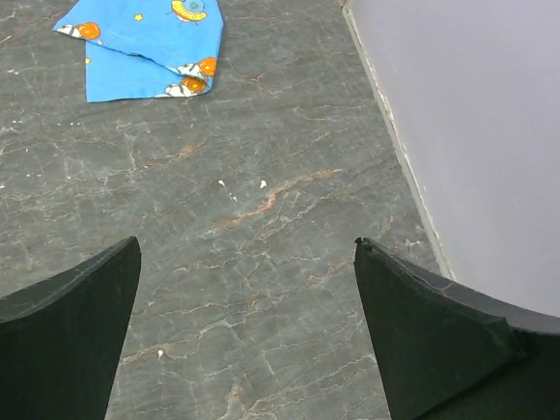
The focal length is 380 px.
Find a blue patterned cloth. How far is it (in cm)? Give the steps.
Pixel: (149, 22)
Edges: (69, 34), (220, 34)
Apparent size = 220 − 69 = 151 px
True size ≈ 19.8 cm
Depth = focal length × true size ÷ apparent size = 380 × 19.8 ÷ 151 = 49.8 cm
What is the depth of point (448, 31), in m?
0.432
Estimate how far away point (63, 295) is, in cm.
8.9
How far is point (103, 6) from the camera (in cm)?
51.9
